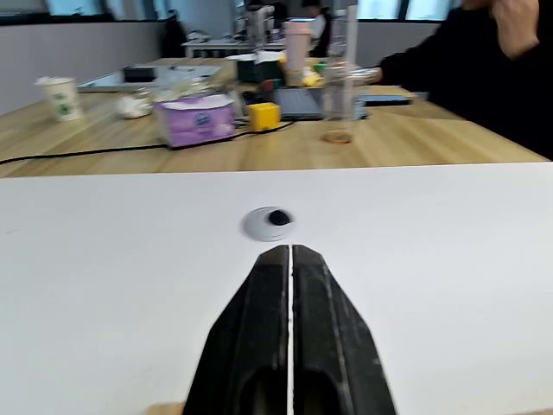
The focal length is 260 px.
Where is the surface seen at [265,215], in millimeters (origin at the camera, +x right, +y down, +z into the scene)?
(-21, -13, 291)

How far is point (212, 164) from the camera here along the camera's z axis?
42.9 centimetres

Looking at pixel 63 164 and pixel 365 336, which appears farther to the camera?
pixel 63 164

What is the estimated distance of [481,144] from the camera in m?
0.481

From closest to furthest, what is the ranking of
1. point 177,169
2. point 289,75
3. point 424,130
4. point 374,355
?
point 374,355 < point 177,169 < point 424,130 < point 289,75

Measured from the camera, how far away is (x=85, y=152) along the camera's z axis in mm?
462

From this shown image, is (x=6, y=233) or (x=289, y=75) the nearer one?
(x=6, y=233)

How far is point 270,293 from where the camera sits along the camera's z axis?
0.222ft

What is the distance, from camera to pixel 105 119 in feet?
1.990

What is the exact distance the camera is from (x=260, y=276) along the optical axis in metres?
0.073

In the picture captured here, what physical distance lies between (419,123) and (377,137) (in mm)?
152

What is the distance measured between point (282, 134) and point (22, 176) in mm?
432

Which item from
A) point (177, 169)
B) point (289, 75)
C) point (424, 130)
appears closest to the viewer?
point (177, 169)

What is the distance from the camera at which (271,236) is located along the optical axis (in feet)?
0.863

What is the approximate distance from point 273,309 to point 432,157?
0.469m

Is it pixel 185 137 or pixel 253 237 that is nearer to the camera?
pixel 253 237

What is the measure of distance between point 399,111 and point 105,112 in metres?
0.739

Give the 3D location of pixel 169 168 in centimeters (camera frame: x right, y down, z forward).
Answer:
(-18.3, -9.4, 41.7)

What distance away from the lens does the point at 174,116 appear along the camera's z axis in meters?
0.447

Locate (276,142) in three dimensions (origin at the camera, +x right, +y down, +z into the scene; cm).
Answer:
(-1.7, -16.5, 50.6)

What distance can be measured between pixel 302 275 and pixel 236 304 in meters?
0.020

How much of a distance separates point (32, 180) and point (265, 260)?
1.493 ft

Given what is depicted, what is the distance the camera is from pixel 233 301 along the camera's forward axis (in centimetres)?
6.7
